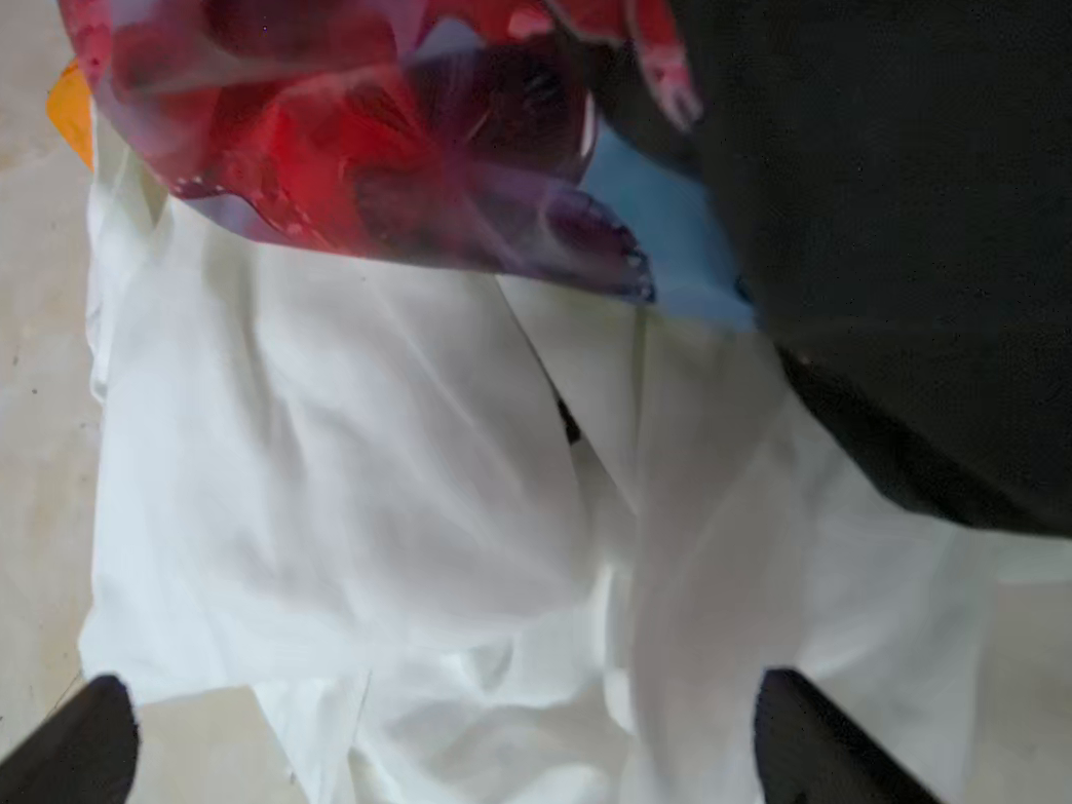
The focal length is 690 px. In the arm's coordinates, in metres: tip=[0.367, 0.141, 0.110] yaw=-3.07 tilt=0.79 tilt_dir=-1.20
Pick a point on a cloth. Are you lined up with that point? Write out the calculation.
Cloth: at (504, 616)
Spot straight below the gripper: (528, 647)
Error right in the picture ~ -0.005 m
Error up in the picture ~ 0.006 m
Picture right, in the arm's axes = (cos(yaw), sin(yaw)) = (cos(-3.07), sin(-3.07)) = (-0.997, -0.072)
Picture up, in the arm's axes = (-sin(yaw), cos(yaw)) = (0.072, -0.997)
Move = error right * picture right + error up * picture up = -0.005 * (-0.997, -0.072) + 0.006 * (0.072, -0.997) = (0.005, -0.006) m
Target = tip + move = (0.367, 0.141) + (0.005, -0.006) = (0.372, 0.135) m
Length of the move = sqrt(0.005**2 + (-0.006)**2) = 0.008 m
Lined up (within 0.02 m)? 0.008 < 0.02, so yes
